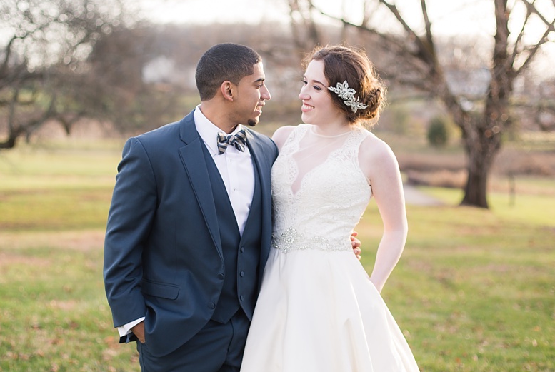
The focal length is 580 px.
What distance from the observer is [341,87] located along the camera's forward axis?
3084 millimetres

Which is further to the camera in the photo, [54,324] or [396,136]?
[396,136]

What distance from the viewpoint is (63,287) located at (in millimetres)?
7799

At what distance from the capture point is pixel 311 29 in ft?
51.0

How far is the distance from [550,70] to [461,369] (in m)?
11.0

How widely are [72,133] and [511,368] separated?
1305 cm

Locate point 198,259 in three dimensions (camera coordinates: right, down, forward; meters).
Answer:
(-0.38, 0.35, 2.75)

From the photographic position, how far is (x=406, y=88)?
15712 mm

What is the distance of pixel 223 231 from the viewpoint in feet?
9.11

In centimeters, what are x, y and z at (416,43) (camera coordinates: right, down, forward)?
(335, -347, 1425)

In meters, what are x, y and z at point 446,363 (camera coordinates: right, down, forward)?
(1.62, 1.71, 5.69)

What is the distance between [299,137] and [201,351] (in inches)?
51.9

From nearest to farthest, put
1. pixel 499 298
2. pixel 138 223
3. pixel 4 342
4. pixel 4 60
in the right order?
pixel 138 223 < pixel 4 342 < pixel 499 298 < pixel 4 60

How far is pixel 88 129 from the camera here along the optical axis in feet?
51.2

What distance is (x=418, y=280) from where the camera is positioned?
29.9 feet

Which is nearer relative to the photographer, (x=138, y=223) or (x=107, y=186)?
(x=138, y=223)

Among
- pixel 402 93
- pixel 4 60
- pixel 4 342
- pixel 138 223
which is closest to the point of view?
pixel 138 223

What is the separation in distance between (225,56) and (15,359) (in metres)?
3.81

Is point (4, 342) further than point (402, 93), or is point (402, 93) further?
point (402, 93)

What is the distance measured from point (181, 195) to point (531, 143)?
18.9 m

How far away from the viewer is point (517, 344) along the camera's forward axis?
6282mm

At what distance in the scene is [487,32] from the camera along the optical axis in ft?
35.4

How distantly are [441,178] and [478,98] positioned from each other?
9761 millimetres
